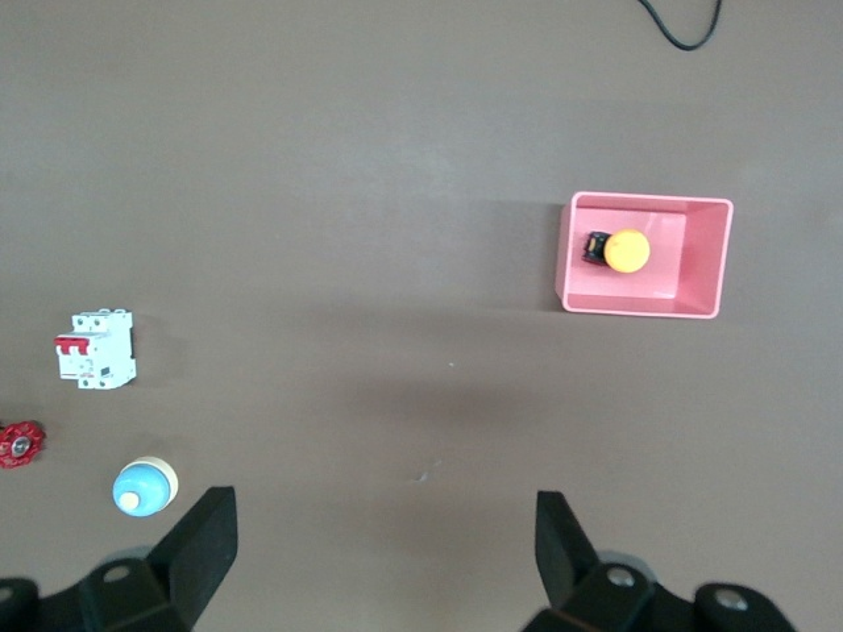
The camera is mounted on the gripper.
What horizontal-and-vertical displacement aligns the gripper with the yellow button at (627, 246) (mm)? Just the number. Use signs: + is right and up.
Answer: [192, 89]
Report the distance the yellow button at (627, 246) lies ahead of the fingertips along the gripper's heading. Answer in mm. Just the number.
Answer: 295
